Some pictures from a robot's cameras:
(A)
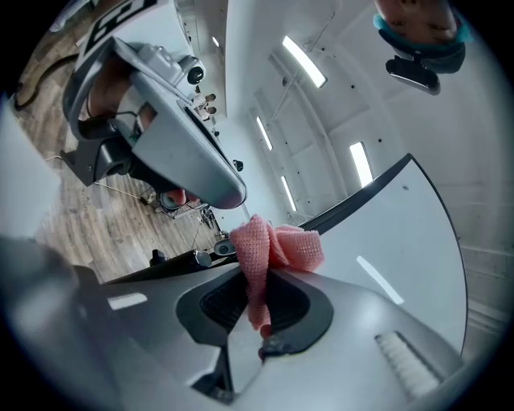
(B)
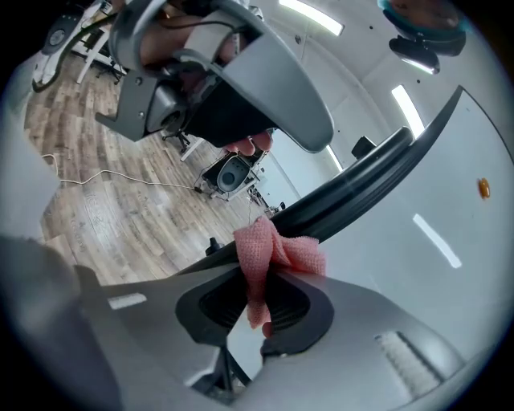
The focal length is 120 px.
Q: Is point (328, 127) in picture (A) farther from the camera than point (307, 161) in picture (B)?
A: No
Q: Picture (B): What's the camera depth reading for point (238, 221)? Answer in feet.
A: 7.0
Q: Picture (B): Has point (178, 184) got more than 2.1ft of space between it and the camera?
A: Yes
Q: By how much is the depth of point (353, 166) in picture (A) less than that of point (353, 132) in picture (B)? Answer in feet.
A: 1.0
